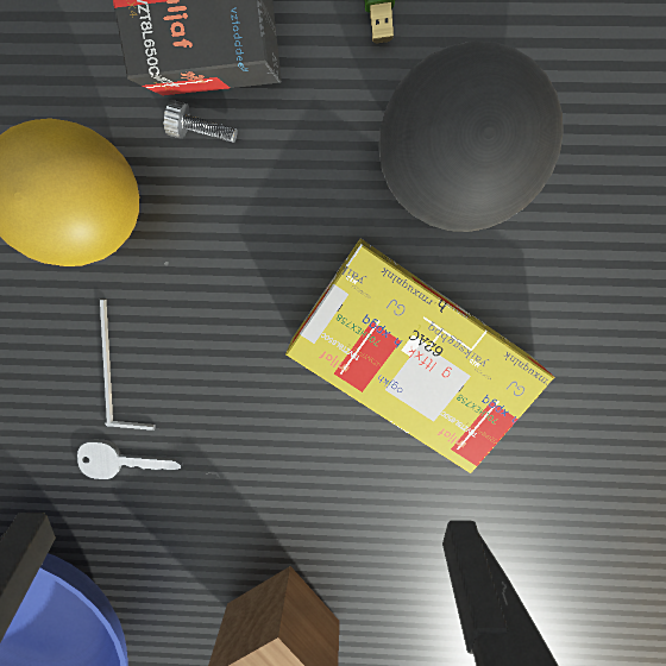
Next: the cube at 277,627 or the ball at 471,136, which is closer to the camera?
the ball
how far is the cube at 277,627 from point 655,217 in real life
25.8 centimetres
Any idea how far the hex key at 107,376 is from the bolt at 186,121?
12.8 centimetres
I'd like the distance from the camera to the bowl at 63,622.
29.5 centimetres
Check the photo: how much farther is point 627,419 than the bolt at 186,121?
3.9 centimetres
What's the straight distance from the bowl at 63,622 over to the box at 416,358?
26.3 centimetres
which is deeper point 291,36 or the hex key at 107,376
the hex key at 107,376
